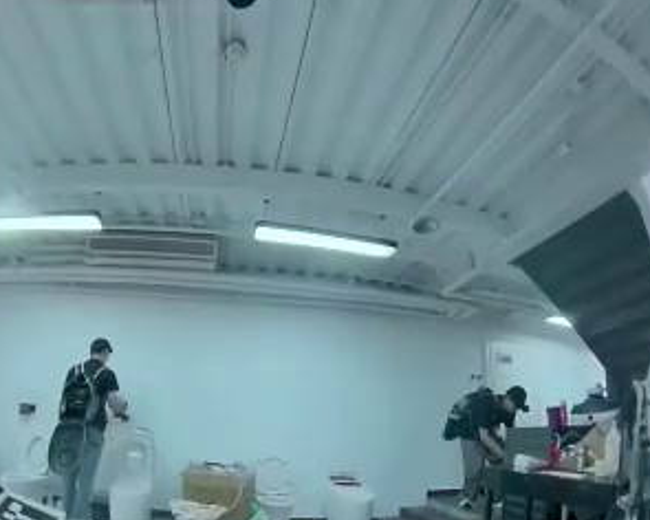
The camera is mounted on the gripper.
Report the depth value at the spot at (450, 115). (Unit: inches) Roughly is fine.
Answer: 88in
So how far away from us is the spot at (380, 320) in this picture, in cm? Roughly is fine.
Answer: 390cm
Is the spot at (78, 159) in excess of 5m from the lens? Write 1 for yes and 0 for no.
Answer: 0
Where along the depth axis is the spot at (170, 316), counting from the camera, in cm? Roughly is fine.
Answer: 312cm
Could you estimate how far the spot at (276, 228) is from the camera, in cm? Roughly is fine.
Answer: 284cm
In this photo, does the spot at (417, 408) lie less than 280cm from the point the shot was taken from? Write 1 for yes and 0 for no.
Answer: 0
